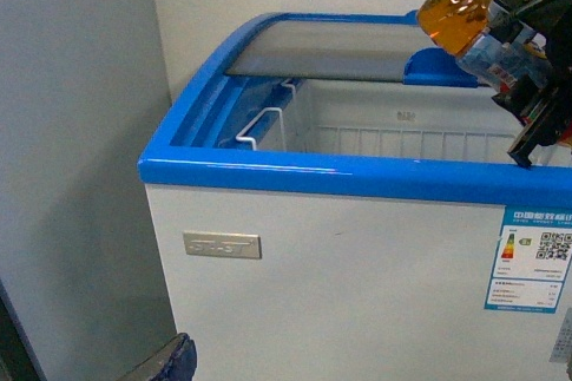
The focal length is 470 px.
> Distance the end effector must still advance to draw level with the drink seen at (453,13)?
Approx. 0.310 m.
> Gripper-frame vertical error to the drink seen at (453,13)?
Move 0.051 m up.
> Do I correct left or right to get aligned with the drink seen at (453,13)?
It's right for the drink seen at (453,13).
